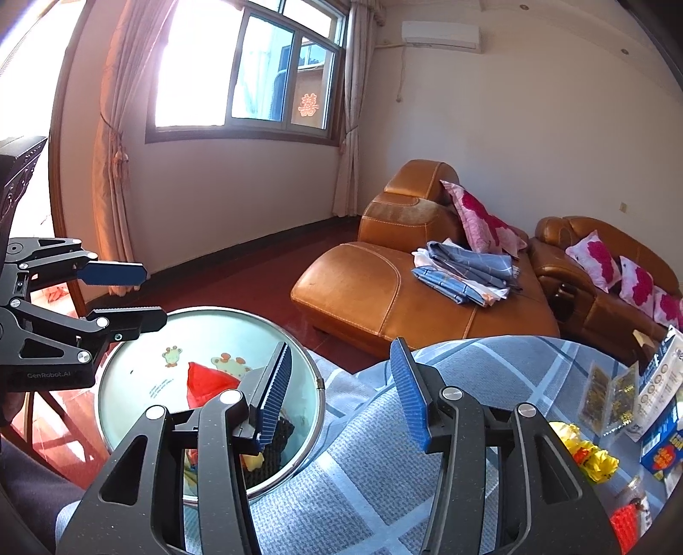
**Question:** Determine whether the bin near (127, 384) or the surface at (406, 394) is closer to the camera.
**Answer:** the surface at (406, 394)

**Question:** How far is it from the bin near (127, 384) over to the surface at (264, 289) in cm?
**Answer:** 131.1 cm

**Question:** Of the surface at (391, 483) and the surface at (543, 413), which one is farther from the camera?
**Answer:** the surface at (543, 413)

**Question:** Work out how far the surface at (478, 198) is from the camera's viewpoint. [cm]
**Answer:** 213.5 cm

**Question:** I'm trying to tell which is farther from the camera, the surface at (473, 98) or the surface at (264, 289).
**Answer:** the surface at (473, 98)

